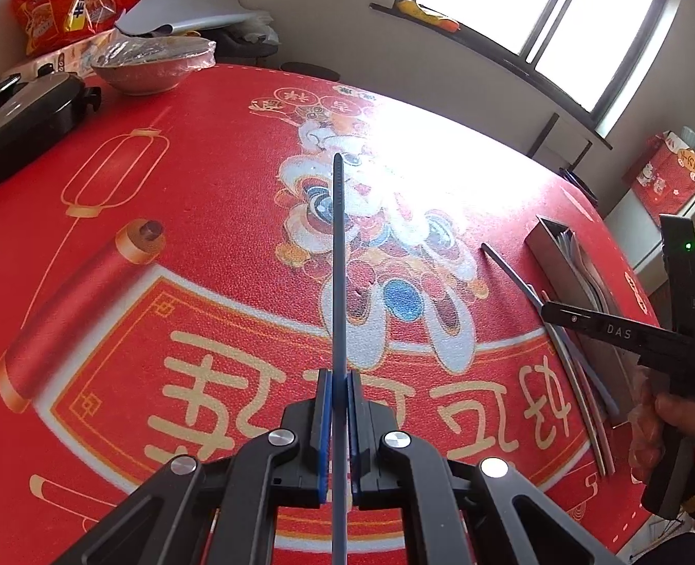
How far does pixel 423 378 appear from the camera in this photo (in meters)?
0.205

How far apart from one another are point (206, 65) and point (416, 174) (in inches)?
14.14

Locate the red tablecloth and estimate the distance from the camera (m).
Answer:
[185,185], 0.246 m

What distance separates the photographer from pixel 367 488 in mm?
60

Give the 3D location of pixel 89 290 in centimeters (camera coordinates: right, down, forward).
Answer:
(-17.4, 0.3, 16.2)

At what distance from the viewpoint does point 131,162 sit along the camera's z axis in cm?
24.5

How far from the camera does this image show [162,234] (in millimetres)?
208

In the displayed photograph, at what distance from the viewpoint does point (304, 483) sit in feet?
0.202

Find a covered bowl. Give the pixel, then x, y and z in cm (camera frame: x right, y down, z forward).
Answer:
(154, 61), at (-24.1, -28.7, 27.3)

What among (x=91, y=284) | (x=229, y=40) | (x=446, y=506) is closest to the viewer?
(x=446, y=506)

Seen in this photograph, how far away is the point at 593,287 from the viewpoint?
1.070 feet

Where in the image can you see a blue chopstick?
(338, 261)

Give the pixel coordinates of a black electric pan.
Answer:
(5,128)

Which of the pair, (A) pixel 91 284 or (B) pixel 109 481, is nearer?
(B) pixel 109 481

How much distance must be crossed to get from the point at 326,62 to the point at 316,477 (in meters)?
1.367

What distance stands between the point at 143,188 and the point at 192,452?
0.726 feet

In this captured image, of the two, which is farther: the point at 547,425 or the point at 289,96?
the point at 289,96

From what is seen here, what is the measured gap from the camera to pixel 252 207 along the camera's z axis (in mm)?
253

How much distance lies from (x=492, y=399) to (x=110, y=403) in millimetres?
256

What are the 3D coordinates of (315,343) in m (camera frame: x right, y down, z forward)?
(-0.020, 0.038, 0.197)

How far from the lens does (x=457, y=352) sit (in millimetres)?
228
